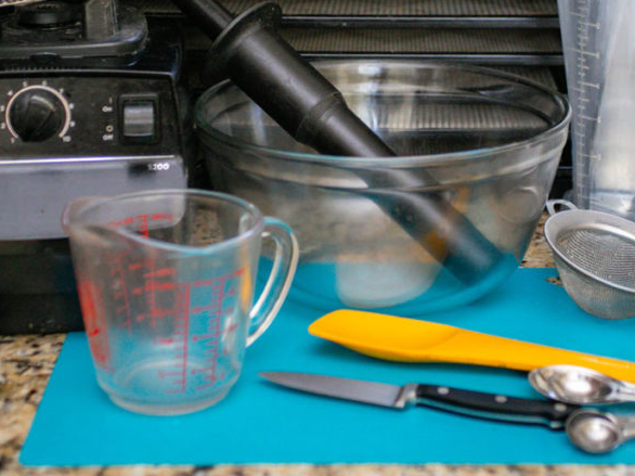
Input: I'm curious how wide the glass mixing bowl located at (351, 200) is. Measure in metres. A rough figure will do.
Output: The glass mixing bowl located at (351, 200): about 0.22 m.
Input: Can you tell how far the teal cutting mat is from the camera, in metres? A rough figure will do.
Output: I'd say 0.94 m.
